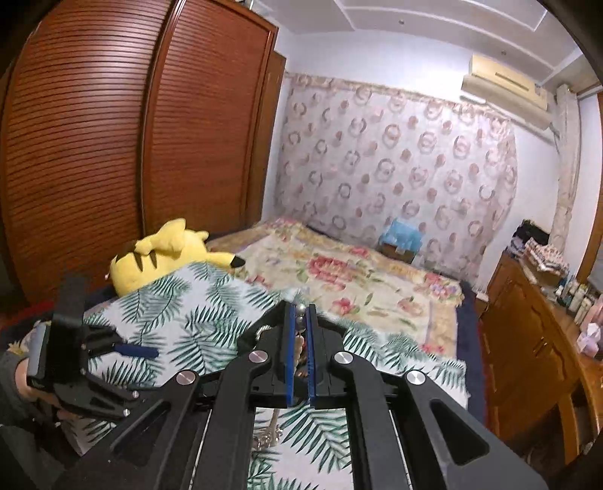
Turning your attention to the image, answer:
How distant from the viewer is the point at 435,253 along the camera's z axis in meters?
1.845

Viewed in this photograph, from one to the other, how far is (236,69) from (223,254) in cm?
102.5

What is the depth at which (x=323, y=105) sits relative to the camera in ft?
6.270

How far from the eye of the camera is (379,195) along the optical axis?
6.489ft

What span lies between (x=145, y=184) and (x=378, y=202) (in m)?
1.833

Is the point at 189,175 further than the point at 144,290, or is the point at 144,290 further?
the point at 189,175

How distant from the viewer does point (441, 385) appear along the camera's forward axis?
12.48 inches

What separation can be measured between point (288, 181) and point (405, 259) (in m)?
1.400

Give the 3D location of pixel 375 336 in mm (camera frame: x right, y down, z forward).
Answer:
(280, 303, 798)

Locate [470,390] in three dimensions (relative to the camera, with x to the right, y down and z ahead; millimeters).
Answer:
(622, 495, 567)

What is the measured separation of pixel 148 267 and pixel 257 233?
0.786 m

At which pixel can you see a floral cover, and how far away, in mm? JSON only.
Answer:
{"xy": [338, 271], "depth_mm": 1233}

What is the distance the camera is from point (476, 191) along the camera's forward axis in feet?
4.916

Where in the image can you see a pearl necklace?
(300,316)

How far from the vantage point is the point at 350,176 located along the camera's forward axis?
2039 millimetres

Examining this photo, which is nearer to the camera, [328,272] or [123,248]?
[123,248]

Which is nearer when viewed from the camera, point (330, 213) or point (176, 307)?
point (176, 307)

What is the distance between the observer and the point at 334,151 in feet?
6.638

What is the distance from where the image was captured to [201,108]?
0.907 meters
